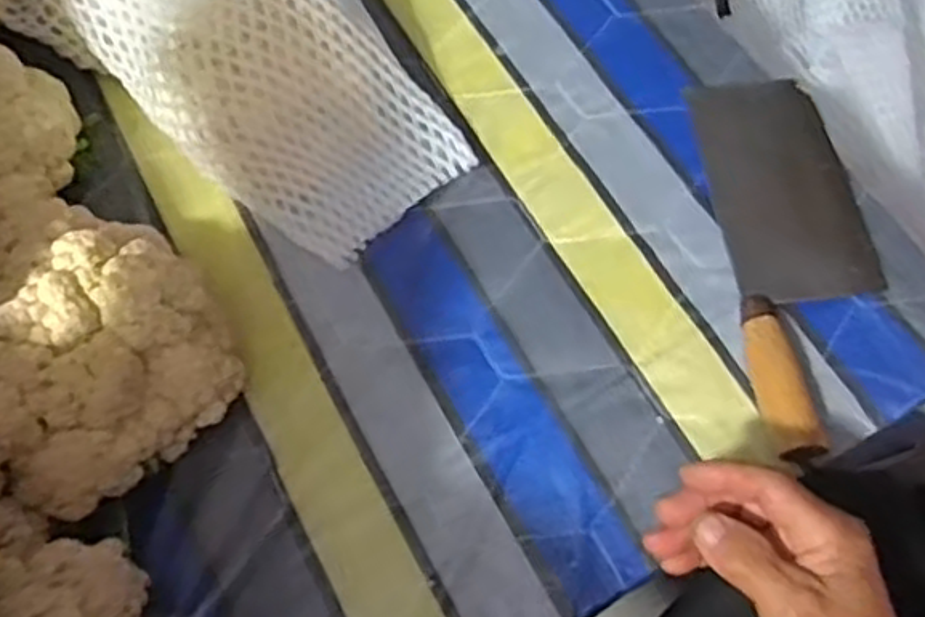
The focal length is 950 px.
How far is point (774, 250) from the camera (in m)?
0.62
